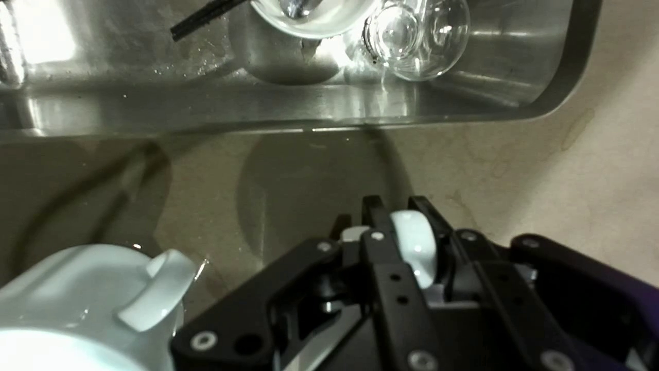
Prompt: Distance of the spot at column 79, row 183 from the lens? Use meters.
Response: 0.181 m

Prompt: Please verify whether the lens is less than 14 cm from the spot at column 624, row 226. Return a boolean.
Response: false

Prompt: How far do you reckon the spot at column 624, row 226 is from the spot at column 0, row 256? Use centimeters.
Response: 35.4 cm

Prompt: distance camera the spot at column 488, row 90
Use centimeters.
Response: 26.8 cm

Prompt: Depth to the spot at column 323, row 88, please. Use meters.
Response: 0.352 m

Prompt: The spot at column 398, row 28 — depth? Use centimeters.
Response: 35.5 cm

